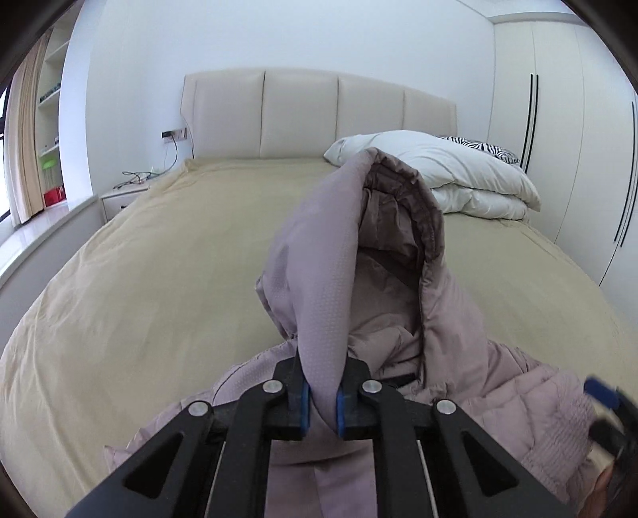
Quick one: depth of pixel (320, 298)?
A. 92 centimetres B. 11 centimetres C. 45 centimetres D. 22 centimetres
B. 11 centimetres

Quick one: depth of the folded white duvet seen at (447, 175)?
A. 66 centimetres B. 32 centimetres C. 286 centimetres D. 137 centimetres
A. 66 centimetres

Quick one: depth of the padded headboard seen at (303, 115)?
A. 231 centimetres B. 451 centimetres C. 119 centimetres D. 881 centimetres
C. 119 centimetres

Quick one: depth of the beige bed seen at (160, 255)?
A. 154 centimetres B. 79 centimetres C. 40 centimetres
C. 40 centimetres

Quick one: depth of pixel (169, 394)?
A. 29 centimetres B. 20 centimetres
B. 20 centimetres

